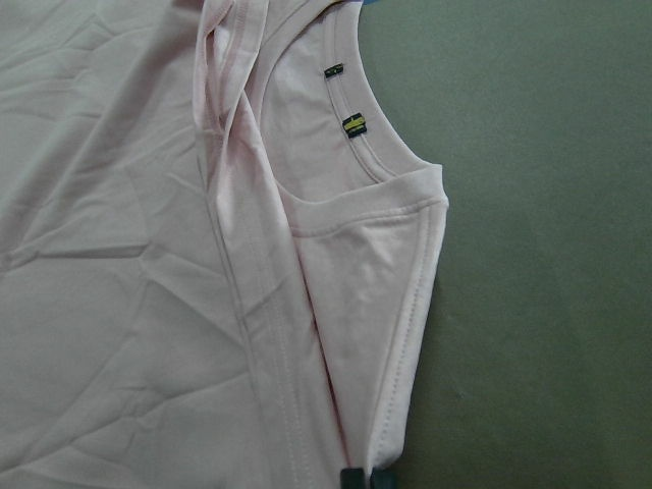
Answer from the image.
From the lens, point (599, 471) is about 19 centimeters away.
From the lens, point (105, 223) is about 29 centimeters away.
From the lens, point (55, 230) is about 29 centimeters away.
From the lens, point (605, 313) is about 22 centimeters away.
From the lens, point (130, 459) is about 23 centimeters away.
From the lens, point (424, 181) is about 24 centimeters away.
